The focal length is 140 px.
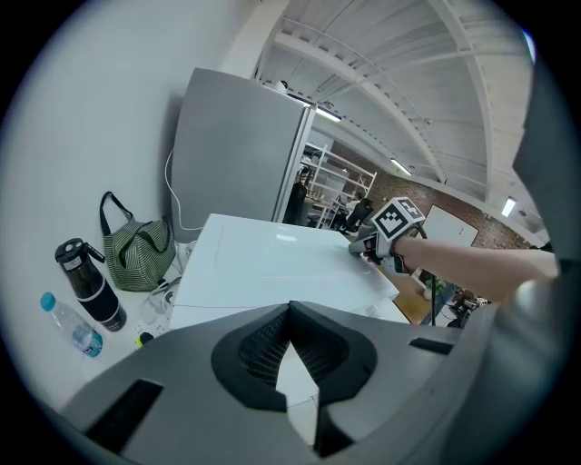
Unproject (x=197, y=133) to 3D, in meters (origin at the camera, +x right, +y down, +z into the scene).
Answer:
(-0.378, -0.386, 0.425)

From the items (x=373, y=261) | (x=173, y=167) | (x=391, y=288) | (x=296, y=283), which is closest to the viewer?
(x=296, y=283)

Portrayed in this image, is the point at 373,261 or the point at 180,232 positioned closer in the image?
the point at 373,261

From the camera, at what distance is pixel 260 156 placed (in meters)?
0.562

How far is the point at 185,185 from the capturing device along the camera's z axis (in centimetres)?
48.7

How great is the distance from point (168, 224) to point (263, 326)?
540 millimetres

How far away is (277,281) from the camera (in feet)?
0.649

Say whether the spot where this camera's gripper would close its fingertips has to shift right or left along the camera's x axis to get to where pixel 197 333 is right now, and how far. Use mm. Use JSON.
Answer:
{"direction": "left", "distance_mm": 54}

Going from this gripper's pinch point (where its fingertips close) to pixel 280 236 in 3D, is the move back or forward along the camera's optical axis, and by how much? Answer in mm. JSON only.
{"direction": "forward", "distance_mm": 212}

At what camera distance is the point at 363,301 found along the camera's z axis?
20.6cm

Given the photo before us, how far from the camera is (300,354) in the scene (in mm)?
83

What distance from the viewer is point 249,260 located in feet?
0.722

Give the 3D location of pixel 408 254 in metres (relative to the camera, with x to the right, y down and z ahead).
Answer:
(0.257, 0.056, 0.242)

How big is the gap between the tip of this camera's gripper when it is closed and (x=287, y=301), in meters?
0.078

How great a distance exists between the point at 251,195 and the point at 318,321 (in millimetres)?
622

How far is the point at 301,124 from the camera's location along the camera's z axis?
556mm

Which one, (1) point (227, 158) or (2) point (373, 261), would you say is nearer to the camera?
(2) point (373, 261)

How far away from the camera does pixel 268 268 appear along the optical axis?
0.713 ft

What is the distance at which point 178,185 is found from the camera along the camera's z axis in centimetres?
47.4

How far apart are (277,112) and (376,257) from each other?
2.236 feet

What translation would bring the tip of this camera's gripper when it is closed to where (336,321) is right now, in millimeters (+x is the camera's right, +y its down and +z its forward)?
(18, -1, -43)

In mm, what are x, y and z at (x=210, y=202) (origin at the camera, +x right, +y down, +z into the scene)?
(-360, -121, 555)

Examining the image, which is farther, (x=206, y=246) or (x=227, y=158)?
(x=227, y=158)

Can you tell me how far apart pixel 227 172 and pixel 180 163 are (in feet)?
0.684

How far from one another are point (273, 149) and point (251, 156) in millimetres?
109

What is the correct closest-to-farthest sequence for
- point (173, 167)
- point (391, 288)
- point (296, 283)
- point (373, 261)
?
1. point (296, 283)
2. point (391, 288)
3. point (373, 261)
4. point (173, 167)

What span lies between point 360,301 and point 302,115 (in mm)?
748
